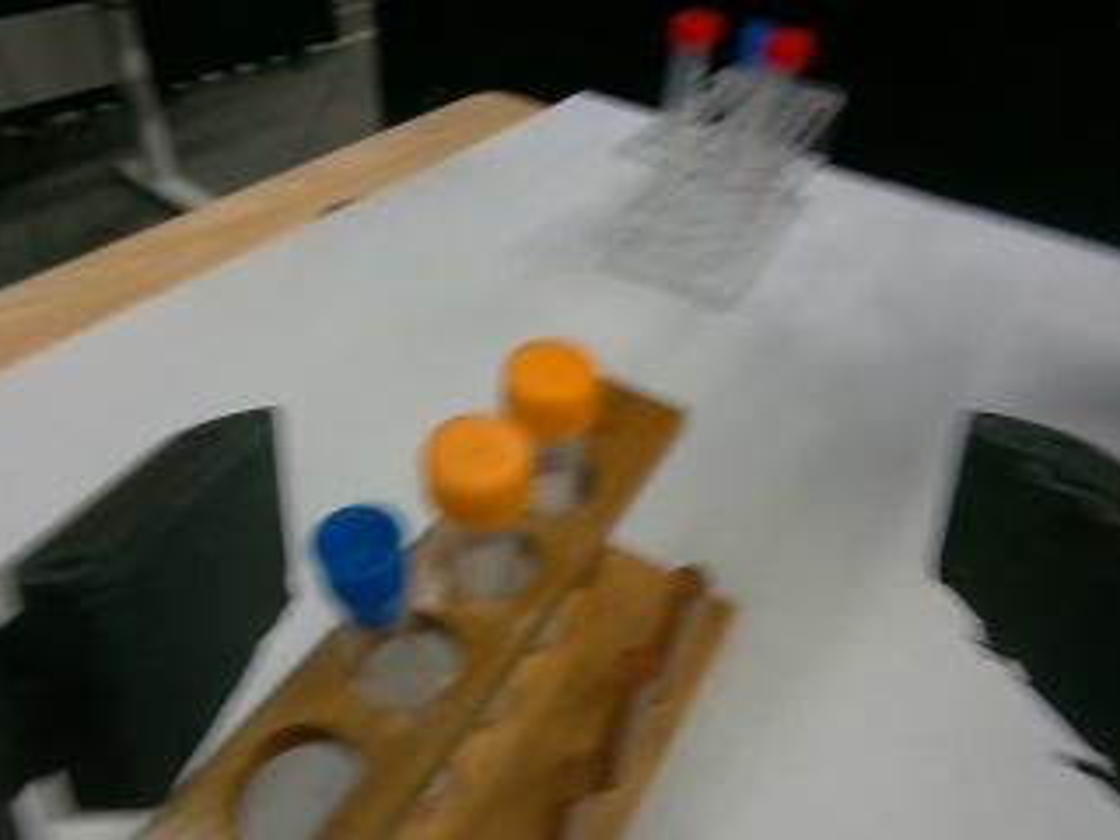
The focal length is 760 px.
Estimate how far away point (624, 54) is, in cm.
108.8
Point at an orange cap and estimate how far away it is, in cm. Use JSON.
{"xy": [477, 449], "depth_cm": 14.3}
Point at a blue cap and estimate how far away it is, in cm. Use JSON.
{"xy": [358, 533], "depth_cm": 13.1}
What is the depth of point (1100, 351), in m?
0.41
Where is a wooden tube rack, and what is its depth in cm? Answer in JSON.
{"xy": [502, 768], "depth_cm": 20.8}
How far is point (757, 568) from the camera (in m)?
0.28
